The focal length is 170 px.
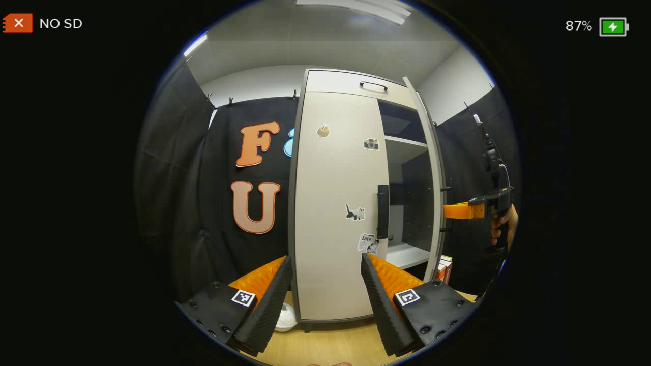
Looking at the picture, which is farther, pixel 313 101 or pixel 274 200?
pixel 274 200

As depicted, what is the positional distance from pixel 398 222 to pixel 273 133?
95.1 cm

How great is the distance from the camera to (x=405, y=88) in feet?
1.808

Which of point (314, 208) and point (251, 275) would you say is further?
point (314, 208)

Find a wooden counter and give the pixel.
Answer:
(325, 346)

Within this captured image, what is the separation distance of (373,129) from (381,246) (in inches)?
15.39

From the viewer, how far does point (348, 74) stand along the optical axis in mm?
508

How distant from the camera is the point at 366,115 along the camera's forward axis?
470 millimetres

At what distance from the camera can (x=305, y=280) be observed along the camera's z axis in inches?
14.43

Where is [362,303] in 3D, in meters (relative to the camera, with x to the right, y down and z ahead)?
(0.120, 0.425, 0.369)

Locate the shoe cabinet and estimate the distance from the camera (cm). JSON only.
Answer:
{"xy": [335, 213], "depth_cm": 40.2}

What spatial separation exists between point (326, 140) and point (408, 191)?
504mm

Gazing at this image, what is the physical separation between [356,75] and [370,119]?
27.2 centimetres

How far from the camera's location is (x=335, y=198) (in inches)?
16.11

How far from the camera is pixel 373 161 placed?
1.439 ft

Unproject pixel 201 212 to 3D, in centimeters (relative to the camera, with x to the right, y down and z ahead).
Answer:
(-88.0, 22.5, 89.4)

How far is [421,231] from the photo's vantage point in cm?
59.8

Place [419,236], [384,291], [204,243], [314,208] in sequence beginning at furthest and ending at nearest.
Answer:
[204,243], [419,236], [314,208], [384,291]

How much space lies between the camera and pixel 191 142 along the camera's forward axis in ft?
2.894
